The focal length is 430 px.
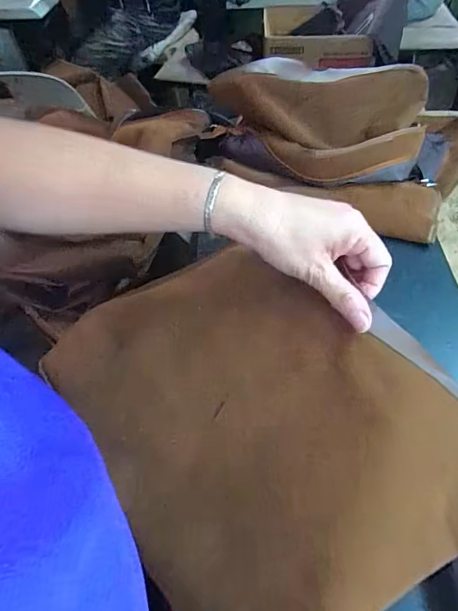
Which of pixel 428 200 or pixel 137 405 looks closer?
pixel 137 405

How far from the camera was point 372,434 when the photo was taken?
28.9 cm

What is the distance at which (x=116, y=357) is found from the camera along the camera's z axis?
15.11 inches

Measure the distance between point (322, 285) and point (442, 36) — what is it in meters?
1.867

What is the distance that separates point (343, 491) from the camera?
10.96 inches

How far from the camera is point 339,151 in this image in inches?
19.83

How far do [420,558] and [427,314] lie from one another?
26.3 cm

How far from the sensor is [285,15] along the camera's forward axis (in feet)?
4.639

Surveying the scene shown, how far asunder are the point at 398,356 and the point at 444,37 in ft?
6.124

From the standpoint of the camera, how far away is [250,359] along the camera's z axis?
34.7cm

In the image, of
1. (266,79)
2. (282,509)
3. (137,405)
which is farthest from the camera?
(266,79)

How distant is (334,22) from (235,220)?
147.4 cm

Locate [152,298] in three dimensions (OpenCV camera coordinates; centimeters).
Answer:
(-7.1, -1.2, 42.3)

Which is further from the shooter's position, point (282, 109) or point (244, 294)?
point (282, 109)

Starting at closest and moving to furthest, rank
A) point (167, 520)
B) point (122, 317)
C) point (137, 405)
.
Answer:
point (167, 520), point (137, 405), point (122, 317)

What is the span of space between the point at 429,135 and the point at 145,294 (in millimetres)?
490

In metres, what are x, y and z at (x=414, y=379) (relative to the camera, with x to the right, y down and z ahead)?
(0.129, 0.047, 0.304)

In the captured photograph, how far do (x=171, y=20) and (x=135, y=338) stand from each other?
6.790 ft

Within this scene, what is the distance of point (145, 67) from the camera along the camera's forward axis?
6.378 feet

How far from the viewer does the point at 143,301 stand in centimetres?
42.4

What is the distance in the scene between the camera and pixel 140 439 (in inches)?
14.08

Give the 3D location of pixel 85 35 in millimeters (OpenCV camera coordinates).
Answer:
(-685, -1284, 1863)
